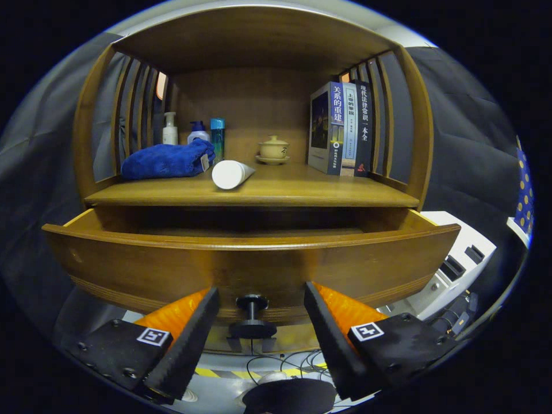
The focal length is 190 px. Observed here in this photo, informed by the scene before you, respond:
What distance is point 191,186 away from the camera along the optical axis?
0.27m

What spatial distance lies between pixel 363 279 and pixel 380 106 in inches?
16.33

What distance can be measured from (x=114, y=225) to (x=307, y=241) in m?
0.34

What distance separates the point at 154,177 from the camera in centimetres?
31.1

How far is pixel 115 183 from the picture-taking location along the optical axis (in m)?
0.28

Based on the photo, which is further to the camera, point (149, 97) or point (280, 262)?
point (149, 97)

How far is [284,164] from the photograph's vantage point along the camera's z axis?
21.38 inches

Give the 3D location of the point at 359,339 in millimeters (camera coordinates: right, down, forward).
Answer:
(41, 68, 58)

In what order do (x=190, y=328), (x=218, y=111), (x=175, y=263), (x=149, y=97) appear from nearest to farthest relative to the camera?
1. (x=190, y=328)
2. (x=175, y=263)
3. (x=149, y=97)
4. (x=218, y=111)

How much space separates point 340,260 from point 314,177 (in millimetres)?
241

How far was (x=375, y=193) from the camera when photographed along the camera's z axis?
283mm

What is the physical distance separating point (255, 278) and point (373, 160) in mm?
401

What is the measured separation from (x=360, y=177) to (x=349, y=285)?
0.33m

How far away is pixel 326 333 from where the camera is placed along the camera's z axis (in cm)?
8.0

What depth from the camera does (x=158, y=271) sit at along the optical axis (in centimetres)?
13.1

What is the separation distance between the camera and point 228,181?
9.35 inches

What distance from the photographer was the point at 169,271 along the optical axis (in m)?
0.13

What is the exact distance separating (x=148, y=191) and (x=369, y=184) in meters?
0.40

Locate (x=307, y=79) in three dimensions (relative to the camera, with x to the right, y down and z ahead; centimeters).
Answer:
(11.6, -48.8, 48.3)

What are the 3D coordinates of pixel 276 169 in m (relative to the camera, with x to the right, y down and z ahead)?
(0.003, -0.098, 0.426)

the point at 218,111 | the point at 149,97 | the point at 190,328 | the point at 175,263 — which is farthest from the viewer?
the point at 218,111

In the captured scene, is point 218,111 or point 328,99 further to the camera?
point 218,111

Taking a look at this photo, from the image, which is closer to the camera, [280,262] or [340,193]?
[280,262]
